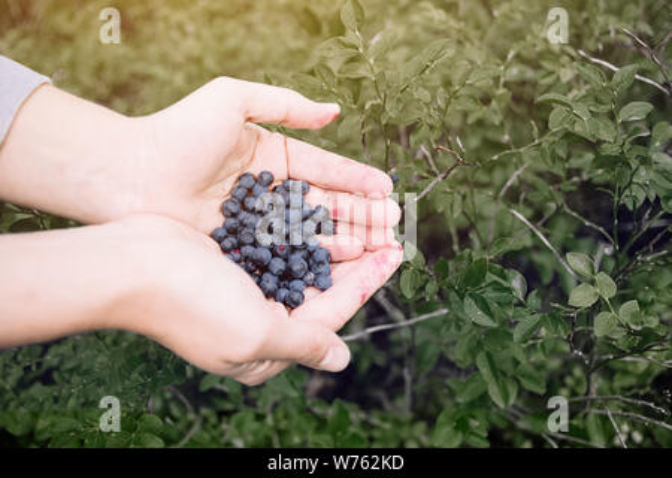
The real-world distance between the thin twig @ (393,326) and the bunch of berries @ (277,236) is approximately 97mm.
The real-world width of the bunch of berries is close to 69mm.
